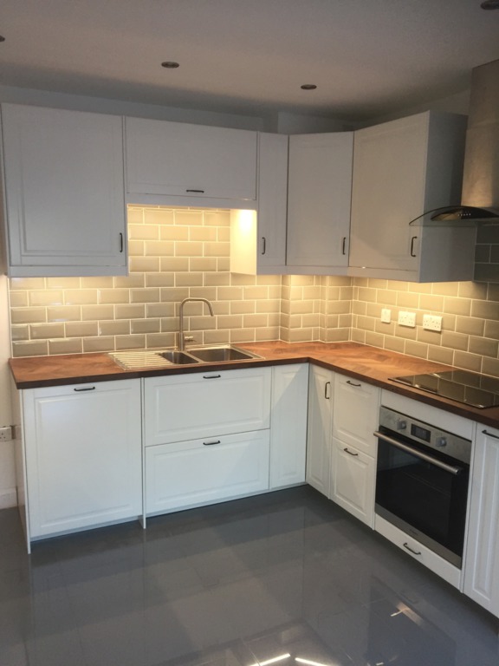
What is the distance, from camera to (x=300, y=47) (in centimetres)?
239

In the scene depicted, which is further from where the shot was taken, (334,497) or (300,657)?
(334,497)

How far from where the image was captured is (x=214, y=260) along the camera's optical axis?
3676 millimetres

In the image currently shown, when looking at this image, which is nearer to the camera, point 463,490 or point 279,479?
point 463,490

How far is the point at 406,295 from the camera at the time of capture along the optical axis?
3.45 m

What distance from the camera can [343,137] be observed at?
132 inches

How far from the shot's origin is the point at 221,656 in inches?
83.4

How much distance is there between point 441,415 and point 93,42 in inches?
88.3

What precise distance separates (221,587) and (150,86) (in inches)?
102

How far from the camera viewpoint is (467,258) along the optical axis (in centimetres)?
300

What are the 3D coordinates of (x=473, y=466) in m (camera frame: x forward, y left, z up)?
(2.31, -0.95, -0.56)

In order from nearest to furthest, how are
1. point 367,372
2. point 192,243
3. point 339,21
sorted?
1. point 339,21
2. point 367,372
3. point 192,243

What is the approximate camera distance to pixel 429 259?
2.92 metres

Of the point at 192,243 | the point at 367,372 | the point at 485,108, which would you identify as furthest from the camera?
the point at 192,243

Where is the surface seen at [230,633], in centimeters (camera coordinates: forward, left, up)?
(225, 8, -123)

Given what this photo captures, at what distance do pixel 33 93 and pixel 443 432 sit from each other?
2817mm

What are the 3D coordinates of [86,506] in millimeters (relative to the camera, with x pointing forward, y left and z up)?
(2951, 883, -939)

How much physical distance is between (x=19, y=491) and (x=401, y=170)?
2.82 metres

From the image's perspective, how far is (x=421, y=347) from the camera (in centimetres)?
337

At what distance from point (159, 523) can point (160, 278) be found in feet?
4.91

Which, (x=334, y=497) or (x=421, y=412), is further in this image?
(x=334, y=497)

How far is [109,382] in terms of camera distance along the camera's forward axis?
2.89 meters

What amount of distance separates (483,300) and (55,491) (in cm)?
250
